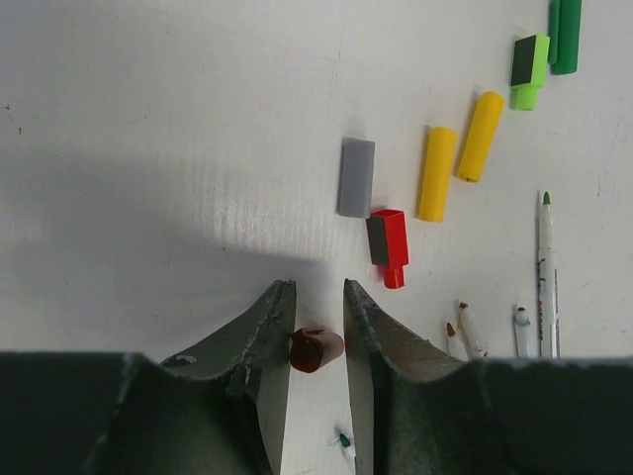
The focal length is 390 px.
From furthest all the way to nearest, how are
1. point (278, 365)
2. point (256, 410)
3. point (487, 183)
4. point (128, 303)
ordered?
point (487, 183), point (128, 303), point (278, 365), point (256, 410)

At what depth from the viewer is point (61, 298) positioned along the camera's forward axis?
11.6 centimetres

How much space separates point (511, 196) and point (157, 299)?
0.188 meters

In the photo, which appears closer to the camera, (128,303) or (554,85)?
(128,303)

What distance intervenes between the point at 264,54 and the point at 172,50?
3.1 cm

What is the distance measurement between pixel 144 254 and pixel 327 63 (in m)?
0.096

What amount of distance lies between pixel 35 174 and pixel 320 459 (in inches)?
6.29

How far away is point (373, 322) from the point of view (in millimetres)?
99

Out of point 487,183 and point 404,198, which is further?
point 487,183

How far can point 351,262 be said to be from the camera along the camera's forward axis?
16.7cm

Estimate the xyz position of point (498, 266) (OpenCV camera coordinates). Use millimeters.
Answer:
(103, 14, 219)

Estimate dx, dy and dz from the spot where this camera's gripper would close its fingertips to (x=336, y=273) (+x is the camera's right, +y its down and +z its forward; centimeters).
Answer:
(0.8, -0.4, 1.5)

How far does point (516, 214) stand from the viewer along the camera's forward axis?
0.220 m

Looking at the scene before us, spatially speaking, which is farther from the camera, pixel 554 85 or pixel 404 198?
pixel 554 85

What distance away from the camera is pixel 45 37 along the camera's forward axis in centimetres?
10.4

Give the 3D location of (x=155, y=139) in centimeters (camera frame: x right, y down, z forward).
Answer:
(-5.1, -3.2, 12.2)

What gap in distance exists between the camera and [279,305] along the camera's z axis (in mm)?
113

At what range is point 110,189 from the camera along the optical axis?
0.118 meters

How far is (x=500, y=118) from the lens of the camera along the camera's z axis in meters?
0.200

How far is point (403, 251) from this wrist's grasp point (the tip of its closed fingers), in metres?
0.042

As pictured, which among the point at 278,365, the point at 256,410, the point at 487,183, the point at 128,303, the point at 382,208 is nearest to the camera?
the point at 256,410

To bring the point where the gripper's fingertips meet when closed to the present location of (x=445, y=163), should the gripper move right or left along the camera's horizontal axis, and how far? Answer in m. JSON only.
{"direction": "right", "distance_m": 0.057}

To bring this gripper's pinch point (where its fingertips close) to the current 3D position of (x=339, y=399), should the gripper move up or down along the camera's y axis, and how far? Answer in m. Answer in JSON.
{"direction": "down", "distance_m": 0.054}

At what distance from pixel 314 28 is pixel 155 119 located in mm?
67

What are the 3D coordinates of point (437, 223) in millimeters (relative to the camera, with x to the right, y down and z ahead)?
(59, -9, 189)

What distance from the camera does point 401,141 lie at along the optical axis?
0.170 meters

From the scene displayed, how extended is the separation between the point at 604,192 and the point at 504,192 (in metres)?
0.111
